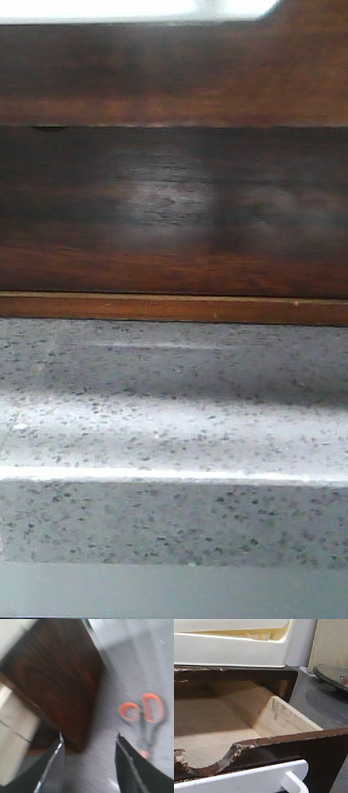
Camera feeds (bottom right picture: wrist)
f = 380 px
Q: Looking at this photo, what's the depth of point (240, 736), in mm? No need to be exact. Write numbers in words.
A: four hundred nineteen millimetres
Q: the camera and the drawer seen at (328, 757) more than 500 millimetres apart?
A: no
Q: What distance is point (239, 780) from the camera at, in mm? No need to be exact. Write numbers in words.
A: two hundred sixty-eight millimetres
